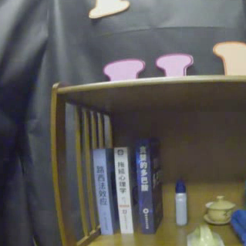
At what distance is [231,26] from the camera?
0.805 meters

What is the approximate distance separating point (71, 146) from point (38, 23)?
59.2 cm

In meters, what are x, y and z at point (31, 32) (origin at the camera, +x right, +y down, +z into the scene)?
(-0.372, -0.414, 0.892)

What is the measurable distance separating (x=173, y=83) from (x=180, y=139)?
1.130 ft

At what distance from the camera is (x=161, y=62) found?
845 mm

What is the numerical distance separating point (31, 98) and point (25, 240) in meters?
0.577

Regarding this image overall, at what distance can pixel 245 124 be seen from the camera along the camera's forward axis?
70.4 cm

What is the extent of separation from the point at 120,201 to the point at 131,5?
826mm

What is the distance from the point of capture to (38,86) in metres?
0.906

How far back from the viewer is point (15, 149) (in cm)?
84.5

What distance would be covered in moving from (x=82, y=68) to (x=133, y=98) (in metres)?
0.430

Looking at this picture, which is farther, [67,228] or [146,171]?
[146,171]

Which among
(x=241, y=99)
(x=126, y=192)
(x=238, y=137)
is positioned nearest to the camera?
(x=241, y=99)

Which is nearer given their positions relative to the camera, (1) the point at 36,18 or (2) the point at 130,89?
(2) the point at 130,89

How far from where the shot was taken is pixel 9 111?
31.87 inches

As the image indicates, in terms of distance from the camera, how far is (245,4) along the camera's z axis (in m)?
0.804

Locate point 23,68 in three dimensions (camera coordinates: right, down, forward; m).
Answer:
(-0.367, -0.233, 0.853)

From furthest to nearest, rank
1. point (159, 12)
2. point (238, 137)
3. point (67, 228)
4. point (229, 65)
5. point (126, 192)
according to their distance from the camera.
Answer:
point (159, 12) > point (229, 65) > point (238, 137) > point (126, 192) > point (67, 228)

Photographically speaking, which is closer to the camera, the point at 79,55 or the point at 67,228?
the point at 67,228

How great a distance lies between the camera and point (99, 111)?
0.713m

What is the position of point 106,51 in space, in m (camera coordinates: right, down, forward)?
(-0.070, -0.307, 0.911)

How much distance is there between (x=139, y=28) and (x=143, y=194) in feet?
2.222

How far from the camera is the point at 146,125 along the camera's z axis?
0.784m
